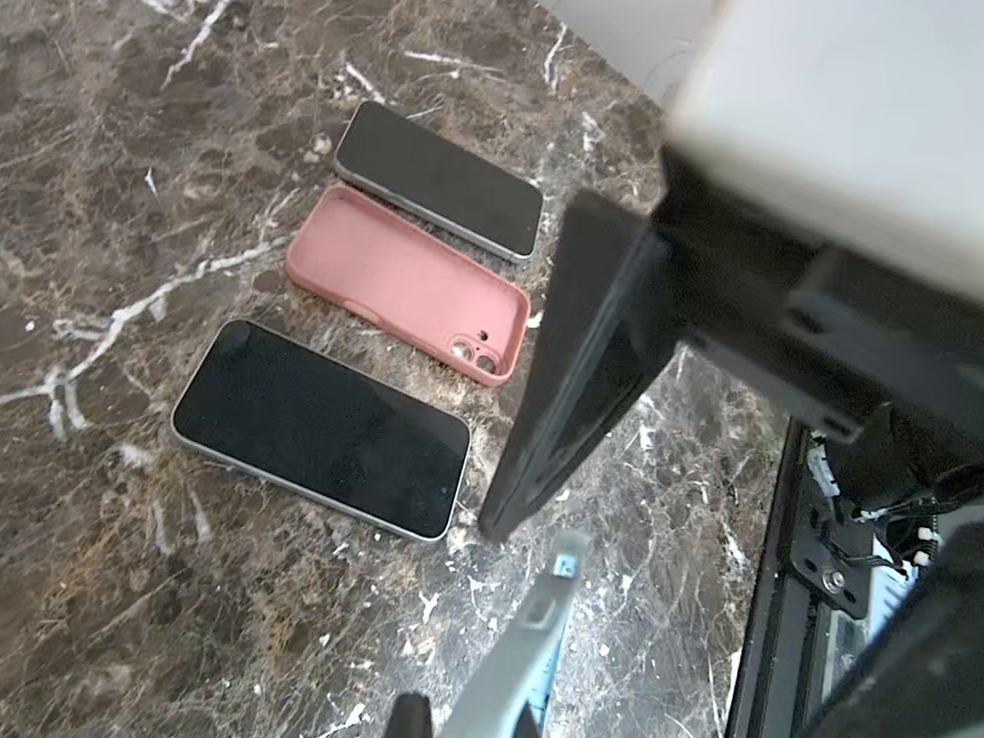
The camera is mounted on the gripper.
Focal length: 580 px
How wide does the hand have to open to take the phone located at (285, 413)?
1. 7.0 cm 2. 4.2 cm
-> 1.
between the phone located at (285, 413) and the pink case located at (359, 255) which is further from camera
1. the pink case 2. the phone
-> 1.
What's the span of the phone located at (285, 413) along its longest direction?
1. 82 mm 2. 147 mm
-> 2.
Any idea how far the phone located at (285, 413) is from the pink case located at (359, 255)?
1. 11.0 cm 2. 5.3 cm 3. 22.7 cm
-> 1.
